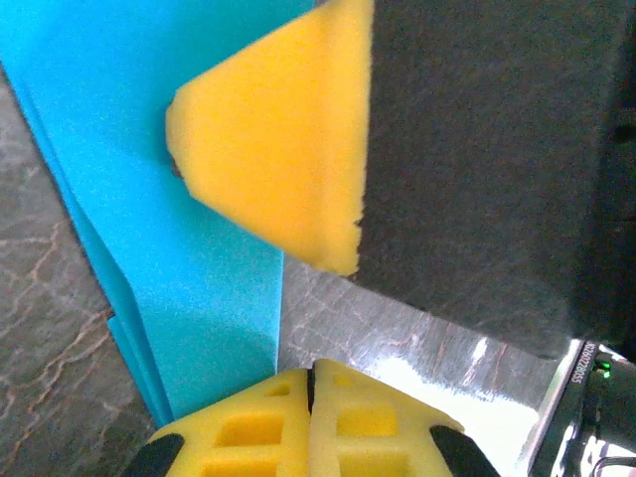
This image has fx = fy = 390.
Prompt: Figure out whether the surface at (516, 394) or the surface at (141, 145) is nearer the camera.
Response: The surface at (141, 145) sits closer.

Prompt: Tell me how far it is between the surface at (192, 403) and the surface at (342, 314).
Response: Close to 1.9 inches.

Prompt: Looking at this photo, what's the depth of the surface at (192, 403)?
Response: It's 3.1 inches away.

